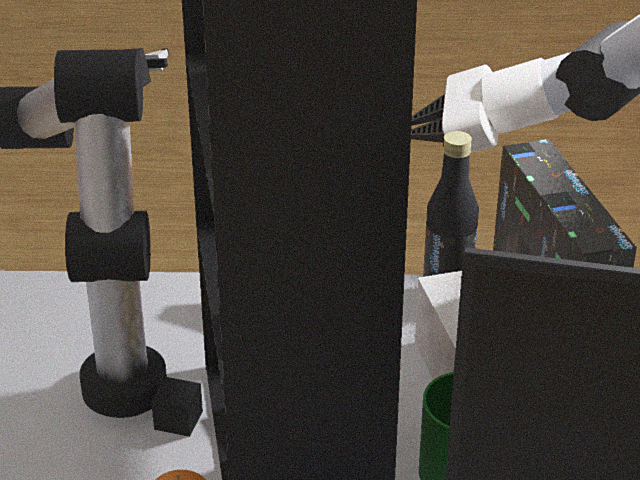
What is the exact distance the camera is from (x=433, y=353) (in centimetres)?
147.0

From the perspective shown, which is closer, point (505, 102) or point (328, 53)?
point (328, 53)

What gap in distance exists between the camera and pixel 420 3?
4264mm

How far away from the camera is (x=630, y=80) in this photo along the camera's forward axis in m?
1.44

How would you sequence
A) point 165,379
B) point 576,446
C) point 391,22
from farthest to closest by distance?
point 165,379
point 576,446
point 391,22

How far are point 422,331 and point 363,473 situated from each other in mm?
316

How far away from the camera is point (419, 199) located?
331.6cm

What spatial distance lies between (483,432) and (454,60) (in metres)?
3.00

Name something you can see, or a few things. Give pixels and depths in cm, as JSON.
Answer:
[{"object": "bottle", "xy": [451, 210], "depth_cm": 149.7}]

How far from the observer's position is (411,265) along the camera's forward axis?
10.123 feet

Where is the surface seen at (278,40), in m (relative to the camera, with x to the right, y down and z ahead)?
(-0.030, -0.144, 0.951)

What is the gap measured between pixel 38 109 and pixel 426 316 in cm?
48.2

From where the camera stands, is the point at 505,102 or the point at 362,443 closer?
the point at 362,443

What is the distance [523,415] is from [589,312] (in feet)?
0.37

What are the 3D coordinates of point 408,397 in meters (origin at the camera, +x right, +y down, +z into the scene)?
(0.098, 0.175, 1.462)

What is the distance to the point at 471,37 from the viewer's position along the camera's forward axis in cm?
406.2

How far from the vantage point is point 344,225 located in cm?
105.3

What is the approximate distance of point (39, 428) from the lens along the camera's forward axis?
1.42 metres
